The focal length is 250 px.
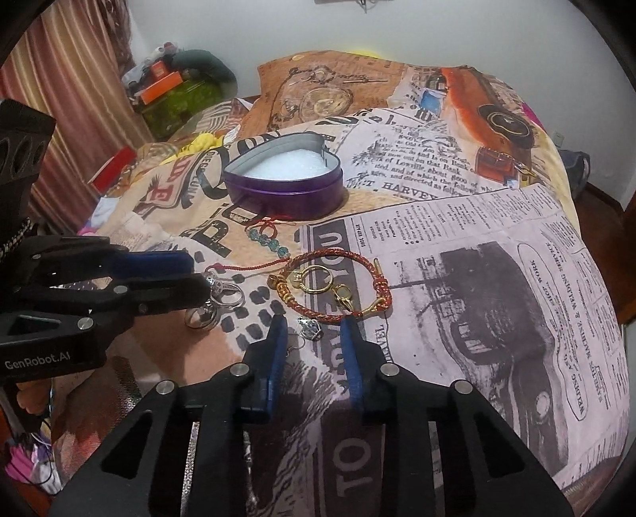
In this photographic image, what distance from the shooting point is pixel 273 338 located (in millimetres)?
98

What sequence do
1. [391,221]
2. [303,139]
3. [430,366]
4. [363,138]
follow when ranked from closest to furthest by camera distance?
[430,366]
[391,221]
[303,139]
[363,138]

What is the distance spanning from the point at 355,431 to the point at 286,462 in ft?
0.097

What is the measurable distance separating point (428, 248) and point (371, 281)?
0.048m

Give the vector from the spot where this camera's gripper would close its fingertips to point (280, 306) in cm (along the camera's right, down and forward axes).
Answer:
(-1.8, -1.2, 0.9)

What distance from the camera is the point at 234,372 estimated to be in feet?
0.247

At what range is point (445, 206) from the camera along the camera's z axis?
17.1 centimetres

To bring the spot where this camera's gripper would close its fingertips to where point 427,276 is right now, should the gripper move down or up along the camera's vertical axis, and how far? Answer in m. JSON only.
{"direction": "up", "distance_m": 0.029}

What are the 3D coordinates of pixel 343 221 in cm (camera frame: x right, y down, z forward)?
(2.5, -3.1, 18.0)

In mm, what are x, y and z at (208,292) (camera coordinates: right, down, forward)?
(-53, 15, 121)

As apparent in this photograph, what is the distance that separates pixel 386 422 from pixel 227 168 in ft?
0.688

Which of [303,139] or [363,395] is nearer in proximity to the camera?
[363,395]

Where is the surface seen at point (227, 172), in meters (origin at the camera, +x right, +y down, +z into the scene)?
(-0.068, -0.075, 0.186)

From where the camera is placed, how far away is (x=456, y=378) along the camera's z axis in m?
0.085

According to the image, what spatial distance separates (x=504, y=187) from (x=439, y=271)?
13.7cm

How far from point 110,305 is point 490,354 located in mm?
170

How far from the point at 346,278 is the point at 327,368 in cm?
5.8

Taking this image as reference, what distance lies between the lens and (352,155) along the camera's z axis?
0.237 metres

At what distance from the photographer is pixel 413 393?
6.4 cm

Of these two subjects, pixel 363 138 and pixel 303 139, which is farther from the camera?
pixel 363 138

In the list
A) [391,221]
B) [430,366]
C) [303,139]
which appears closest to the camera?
[430,366]

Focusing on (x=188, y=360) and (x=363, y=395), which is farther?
(x=188, y=360)

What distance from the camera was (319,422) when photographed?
8.0 centimetres

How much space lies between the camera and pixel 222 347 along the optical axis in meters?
0.117

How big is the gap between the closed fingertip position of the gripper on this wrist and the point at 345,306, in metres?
0.022

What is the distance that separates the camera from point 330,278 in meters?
0.148

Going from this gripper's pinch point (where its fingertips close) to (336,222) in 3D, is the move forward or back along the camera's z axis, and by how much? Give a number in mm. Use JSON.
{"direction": "forward", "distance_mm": 52}
